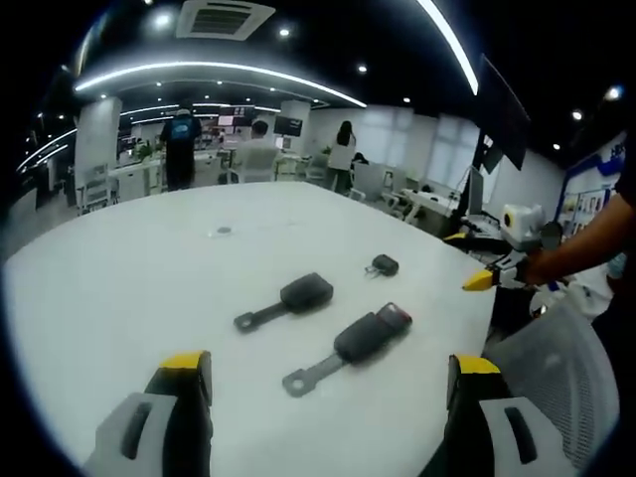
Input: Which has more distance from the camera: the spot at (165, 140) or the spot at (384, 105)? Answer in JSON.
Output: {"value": "spot at (384, 105)"}
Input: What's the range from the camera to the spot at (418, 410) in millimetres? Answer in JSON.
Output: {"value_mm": 179}
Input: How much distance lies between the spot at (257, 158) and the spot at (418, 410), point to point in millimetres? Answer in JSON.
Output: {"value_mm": 3094}
